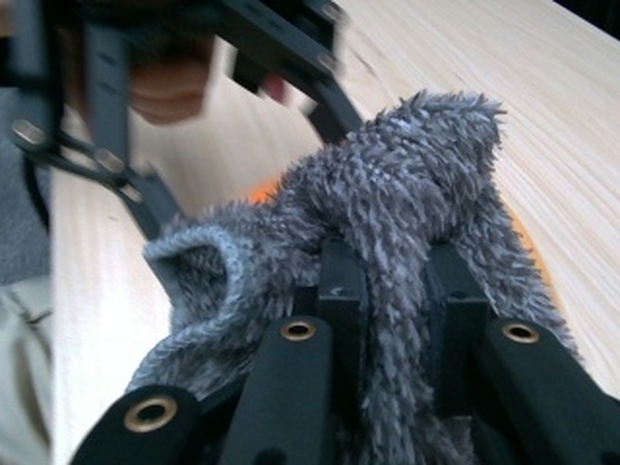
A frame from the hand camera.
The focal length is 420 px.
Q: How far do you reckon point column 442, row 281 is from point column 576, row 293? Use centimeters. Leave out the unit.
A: 21.0
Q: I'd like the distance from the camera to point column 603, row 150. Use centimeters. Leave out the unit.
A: 33.1
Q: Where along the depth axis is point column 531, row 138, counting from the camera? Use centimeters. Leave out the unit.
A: 33.4
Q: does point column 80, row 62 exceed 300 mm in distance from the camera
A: Nope
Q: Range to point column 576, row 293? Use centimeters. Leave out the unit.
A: 23.6
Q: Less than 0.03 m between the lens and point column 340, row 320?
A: Nope
